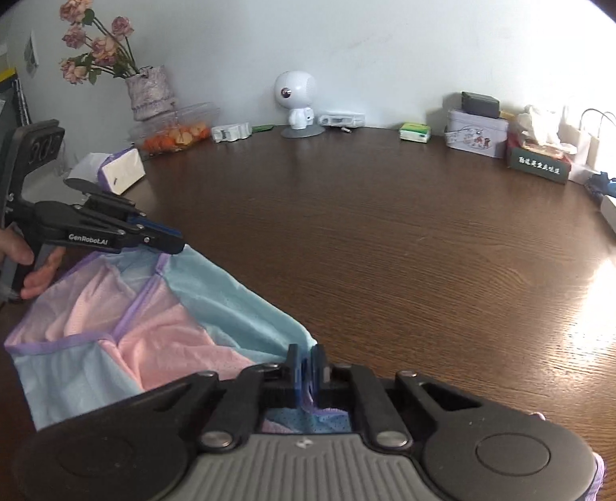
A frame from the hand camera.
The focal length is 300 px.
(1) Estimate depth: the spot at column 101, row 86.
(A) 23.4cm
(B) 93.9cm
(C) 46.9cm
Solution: (B)
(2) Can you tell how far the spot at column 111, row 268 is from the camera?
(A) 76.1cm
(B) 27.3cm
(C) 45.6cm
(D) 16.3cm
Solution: (B)
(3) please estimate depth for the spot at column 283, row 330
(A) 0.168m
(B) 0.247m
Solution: (A)
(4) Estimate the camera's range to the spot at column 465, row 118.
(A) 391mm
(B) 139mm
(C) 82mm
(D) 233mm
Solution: (A)
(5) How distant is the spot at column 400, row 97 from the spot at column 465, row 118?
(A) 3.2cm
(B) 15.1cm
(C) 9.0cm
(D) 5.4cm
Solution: (B)
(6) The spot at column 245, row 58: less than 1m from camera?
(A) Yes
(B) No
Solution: (A)
